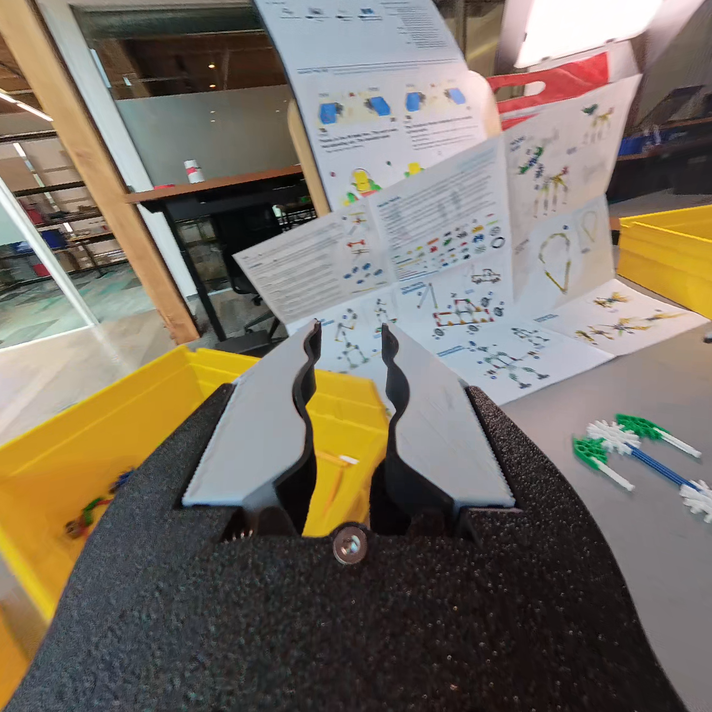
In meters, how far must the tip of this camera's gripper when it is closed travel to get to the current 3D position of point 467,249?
0.37

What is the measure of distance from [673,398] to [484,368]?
18.6 centimetres

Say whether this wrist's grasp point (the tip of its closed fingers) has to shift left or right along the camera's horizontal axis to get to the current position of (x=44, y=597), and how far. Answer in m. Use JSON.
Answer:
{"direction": "left", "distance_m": 0.153}

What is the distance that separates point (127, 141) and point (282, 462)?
398.5 centimetres

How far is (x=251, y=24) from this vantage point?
295.1cm

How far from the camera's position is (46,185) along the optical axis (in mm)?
4552

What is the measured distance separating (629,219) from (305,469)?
756mm

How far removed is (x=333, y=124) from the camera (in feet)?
1.31

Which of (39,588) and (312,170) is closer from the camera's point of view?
(39,588)

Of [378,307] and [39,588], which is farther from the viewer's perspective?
[378,307]

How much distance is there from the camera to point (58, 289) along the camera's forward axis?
4877 mm

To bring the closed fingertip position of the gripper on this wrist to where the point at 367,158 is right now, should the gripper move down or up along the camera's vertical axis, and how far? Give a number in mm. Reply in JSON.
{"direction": "up", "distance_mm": 262}

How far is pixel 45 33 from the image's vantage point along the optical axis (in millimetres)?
1549

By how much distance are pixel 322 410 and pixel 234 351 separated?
0.29 metres

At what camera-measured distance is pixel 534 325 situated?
48.6 cm

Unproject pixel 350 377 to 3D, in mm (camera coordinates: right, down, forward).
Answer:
(-5, 19, 268)

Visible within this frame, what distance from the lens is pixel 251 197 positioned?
1516 millimetres

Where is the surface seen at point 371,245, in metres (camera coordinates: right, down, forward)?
(0.022, -0.152, 0.409)

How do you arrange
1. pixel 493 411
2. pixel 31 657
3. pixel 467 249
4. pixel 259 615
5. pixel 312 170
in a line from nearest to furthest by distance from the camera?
pixel 259 615
pixel 493 411
pixel 31 657
pixel 312 170
pixel 467 249

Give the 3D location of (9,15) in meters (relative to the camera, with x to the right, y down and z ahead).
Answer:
(-1.706, -1.680, 1.472)

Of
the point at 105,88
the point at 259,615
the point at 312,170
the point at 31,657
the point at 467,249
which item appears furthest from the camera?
the point at 105,88

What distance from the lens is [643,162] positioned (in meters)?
2.48

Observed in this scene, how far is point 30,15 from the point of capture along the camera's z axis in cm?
149.2

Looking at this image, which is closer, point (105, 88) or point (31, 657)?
point (31, 657)

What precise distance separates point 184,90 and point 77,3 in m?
0.86

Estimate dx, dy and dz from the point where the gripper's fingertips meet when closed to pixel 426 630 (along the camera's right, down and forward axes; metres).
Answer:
(0.010, 0.054, -0.110)

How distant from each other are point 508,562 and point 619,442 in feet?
1.05
